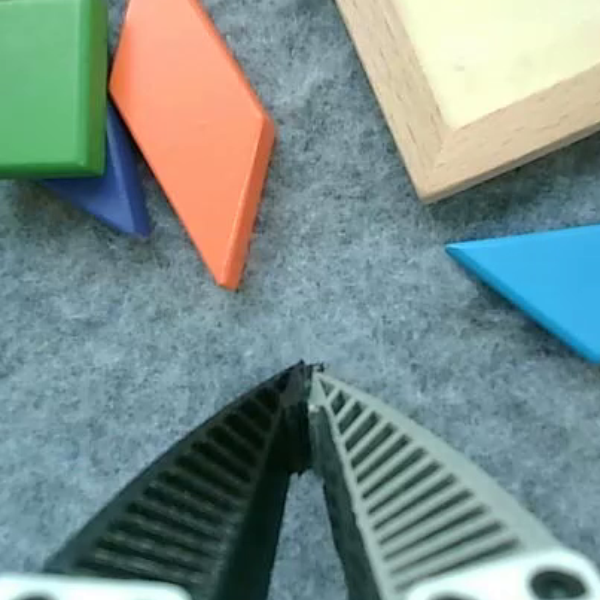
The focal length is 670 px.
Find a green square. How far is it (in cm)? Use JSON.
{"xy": [15, 85], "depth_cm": 12.8}
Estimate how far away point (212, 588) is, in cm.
7.7
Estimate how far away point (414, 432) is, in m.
0.102
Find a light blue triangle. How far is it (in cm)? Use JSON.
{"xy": [591, 276], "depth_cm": 11.2}
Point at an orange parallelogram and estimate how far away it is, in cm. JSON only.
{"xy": [189, 107], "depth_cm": 12.9}
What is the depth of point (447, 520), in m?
0.084
